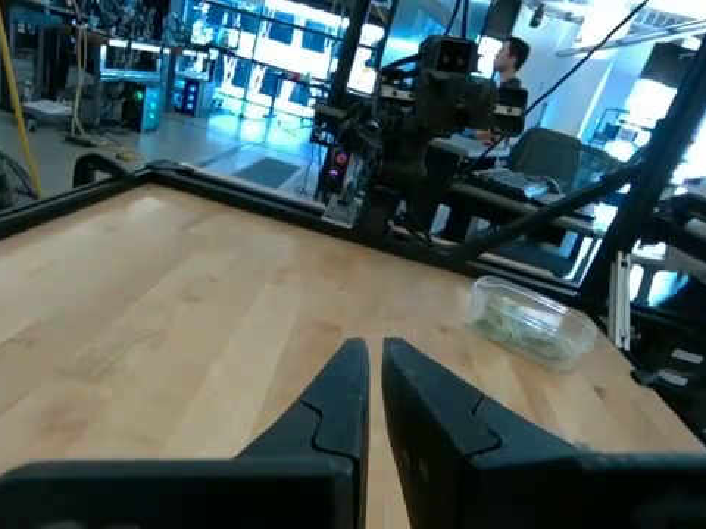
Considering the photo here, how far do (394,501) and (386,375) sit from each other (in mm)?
243

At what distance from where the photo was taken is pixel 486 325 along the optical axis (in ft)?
1.946

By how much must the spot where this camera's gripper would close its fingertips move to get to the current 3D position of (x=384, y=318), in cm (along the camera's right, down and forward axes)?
(3.1, 4.1, 43.5)

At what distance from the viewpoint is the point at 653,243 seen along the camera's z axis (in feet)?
2.812

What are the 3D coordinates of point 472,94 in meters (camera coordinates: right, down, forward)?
(0.131, -0.187, 0.534)

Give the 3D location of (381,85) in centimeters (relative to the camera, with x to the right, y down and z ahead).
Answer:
(3.3, -20.9, 56.2)

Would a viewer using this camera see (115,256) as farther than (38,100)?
No

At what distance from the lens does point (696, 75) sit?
660mm

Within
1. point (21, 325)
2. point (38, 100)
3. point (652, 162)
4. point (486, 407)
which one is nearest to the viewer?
point (486, 407)

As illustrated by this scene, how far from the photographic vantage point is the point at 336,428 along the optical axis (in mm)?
65

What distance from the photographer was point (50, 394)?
0.975 feet

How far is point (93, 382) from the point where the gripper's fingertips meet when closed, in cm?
28.5

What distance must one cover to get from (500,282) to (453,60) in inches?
12.56

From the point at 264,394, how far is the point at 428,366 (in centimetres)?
29.5

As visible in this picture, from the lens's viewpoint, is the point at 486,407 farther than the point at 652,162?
No

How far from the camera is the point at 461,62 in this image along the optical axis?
59.9 cm

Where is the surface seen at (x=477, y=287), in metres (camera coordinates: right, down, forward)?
(0.167, 0.031, 0.653)

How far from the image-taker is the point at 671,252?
0.857m

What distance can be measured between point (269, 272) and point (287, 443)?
1.697 ft

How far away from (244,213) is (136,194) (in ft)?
0.528

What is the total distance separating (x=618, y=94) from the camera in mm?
4237

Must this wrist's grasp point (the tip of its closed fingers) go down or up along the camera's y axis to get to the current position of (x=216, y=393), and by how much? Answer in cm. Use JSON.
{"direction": "down", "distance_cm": 7.5}

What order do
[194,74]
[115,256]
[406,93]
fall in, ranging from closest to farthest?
[115,256] < [406,93] < [194,74]

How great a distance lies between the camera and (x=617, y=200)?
77.3 centimetres

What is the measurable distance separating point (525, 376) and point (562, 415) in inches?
2.34

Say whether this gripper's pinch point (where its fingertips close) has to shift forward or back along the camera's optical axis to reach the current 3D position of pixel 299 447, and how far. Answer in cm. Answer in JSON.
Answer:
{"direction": "back", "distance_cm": 5.0}

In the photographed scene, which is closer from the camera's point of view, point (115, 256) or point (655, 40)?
point (115, 256)
